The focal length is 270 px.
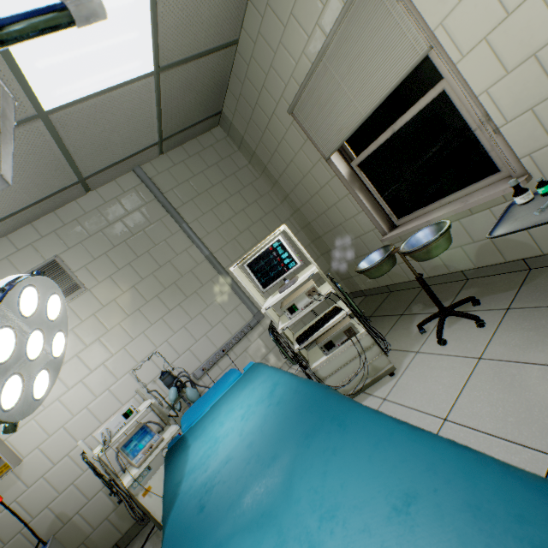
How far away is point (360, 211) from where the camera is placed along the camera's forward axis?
3.12m

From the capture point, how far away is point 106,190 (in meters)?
3.34

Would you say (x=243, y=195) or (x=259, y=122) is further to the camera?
(x=243, y=195)

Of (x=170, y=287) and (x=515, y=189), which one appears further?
(x=170, y=287)

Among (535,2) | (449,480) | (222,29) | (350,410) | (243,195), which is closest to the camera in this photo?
(449,480)

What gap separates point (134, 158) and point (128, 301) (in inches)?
67.5

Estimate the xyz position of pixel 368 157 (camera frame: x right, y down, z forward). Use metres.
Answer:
(0.95, -1.17, 2.76)

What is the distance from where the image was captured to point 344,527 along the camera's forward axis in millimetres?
571

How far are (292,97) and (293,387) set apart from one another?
281 cm

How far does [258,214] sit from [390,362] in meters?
2.65

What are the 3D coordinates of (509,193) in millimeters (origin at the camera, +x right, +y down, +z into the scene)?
(1706, -587, 1989)

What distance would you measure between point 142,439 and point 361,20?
3803mm

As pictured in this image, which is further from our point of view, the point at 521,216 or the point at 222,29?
the point at 222,29

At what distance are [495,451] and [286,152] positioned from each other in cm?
326

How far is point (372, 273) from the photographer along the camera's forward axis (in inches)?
90.6

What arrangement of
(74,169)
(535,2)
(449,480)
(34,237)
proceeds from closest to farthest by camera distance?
(449,480)
(535,2)
(74,169)
(34,237)

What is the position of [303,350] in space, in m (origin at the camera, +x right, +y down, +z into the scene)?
(0.27, 0.70, 2.50)

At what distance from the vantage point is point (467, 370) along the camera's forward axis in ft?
5.91

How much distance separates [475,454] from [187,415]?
6.05ft

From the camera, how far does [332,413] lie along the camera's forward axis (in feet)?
2.96

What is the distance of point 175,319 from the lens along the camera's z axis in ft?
11.0

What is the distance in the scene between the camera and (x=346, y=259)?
3.86 meters

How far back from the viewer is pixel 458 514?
463mm
